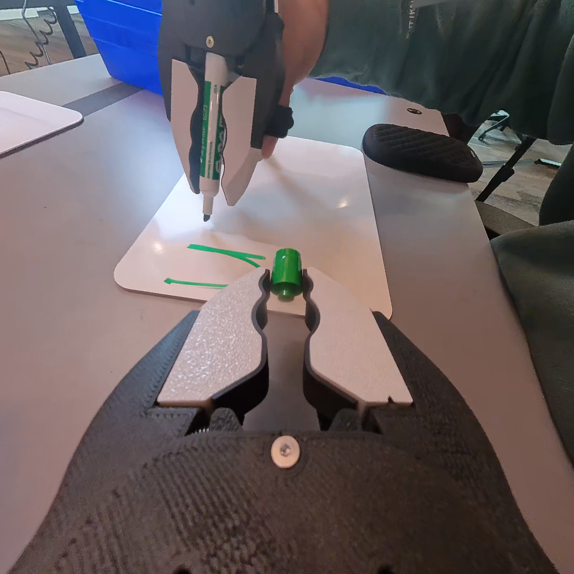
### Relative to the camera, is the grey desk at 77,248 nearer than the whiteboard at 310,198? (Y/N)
Y

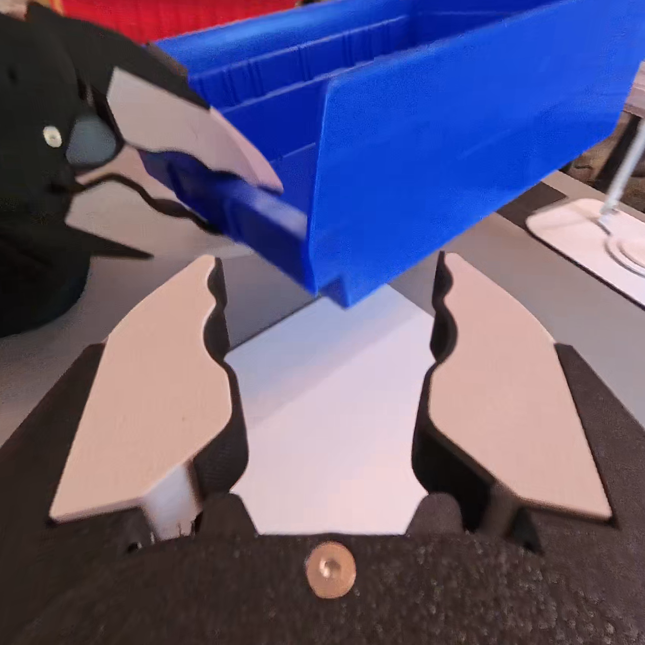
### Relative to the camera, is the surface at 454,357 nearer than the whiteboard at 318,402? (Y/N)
Y

